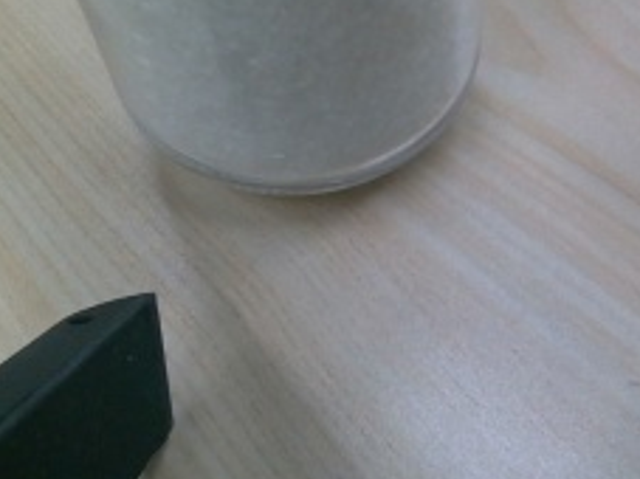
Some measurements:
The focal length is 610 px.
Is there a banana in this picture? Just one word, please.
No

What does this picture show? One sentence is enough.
It is a slightly blurry close-up of the lower part of a rounded grey container on a pale wood-grain surface, with a dark, angular piece that looks like a gripper finger in the lower-left corner.

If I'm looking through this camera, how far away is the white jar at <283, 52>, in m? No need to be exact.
0.10

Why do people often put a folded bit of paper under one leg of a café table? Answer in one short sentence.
It stops the table from wobbling on an uneven floor.

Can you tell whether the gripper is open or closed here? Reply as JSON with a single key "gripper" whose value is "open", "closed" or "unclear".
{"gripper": "unclear"}

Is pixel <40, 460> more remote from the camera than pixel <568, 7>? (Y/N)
N.

